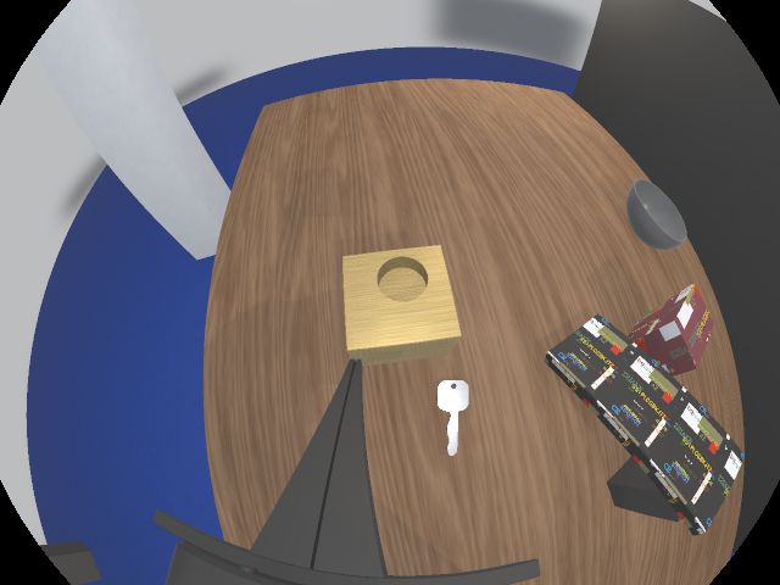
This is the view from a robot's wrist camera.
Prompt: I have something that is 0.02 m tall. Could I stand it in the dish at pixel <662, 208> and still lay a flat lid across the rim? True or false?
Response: True.

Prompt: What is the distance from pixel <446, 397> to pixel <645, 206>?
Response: 0.39 m.

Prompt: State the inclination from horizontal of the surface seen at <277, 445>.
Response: 0 degrees.

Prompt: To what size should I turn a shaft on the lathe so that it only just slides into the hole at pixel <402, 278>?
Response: 0.03 m.

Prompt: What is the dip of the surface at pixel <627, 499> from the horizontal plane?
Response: 90 degrees.

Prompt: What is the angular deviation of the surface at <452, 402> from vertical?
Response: 90 degrees.

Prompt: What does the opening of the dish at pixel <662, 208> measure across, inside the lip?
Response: 0.10 m.

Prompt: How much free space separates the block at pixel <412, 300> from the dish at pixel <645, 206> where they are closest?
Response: 0.27 m.

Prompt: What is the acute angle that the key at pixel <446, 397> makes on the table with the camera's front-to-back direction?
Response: 8 degrees.

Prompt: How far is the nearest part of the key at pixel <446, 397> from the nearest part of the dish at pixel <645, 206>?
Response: 0.28 m.

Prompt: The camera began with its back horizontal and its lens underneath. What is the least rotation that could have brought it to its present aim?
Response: 25 degrees.

